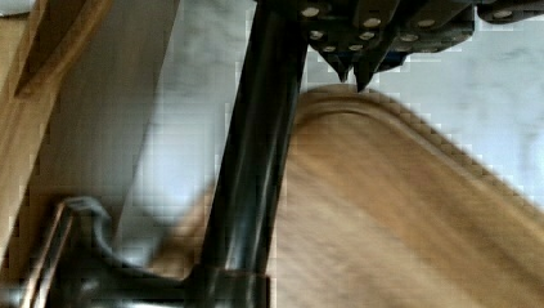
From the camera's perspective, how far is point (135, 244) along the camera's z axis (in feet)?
0.640

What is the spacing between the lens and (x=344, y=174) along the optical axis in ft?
0.669

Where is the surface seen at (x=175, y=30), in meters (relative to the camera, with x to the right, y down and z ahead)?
(-0.053, -0.068, 0.220)

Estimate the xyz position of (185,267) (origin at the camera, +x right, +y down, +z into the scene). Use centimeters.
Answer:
(-4.0, 5.2, 18.4)

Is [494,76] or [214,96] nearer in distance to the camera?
[214,96]

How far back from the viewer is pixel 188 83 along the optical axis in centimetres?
21.6

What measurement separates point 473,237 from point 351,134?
8.3 centimetres

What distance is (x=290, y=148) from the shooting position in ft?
0.664

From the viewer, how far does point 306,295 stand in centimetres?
19.0

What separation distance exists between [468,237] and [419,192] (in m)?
0.034

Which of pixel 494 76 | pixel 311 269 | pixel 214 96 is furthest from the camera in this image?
pixel 494 76

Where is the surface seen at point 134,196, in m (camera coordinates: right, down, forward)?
(-0.069, 0.021, 0.200)

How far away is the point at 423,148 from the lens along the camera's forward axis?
0.211 meters

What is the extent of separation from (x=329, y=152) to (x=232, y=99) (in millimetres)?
61

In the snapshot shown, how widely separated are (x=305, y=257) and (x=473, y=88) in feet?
0.477

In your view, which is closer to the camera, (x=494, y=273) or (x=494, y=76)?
(x=494, y=273)

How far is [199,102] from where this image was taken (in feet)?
0.704

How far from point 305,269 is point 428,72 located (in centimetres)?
13.7

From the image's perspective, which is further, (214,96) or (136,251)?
(214,96)

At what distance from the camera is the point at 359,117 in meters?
0.210

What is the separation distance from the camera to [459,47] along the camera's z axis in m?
0.243

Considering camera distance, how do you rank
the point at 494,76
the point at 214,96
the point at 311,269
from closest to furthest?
the point at 311,269
the point at 214,96
the point at 494,76

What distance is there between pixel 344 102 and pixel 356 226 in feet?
0.212
